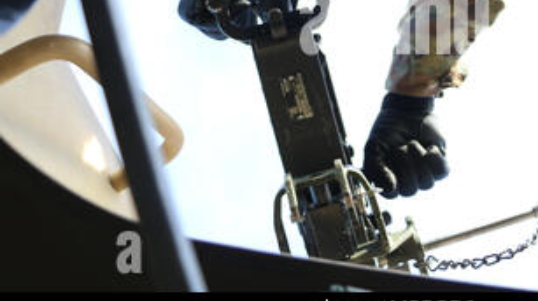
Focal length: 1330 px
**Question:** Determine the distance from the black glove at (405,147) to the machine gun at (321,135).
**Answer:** It comes to 0.32 metres.

